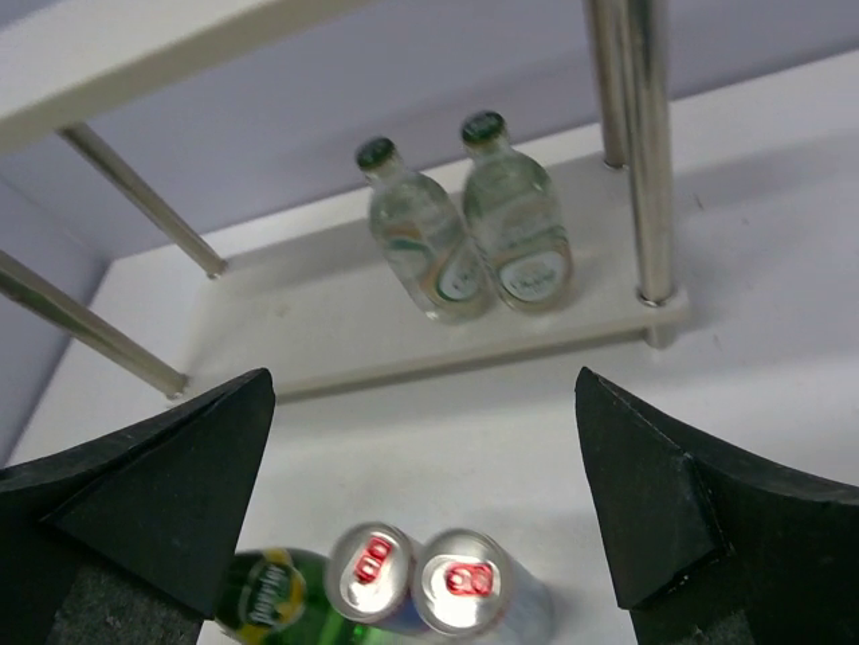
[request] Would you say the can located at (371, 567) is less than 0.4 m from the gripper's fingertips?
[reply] Yes
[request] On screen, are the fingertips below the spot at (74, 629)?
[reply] No
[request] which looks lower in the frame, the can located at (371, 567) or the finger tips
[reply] The can located at (371, 567)
